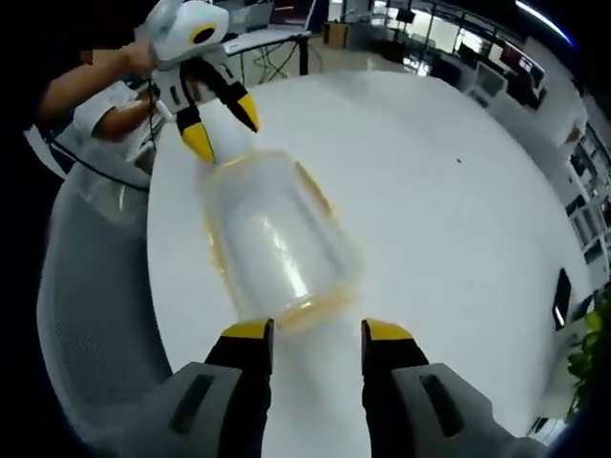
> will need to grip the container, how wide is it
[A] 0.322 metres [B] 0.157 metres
[B] 0.157 metres
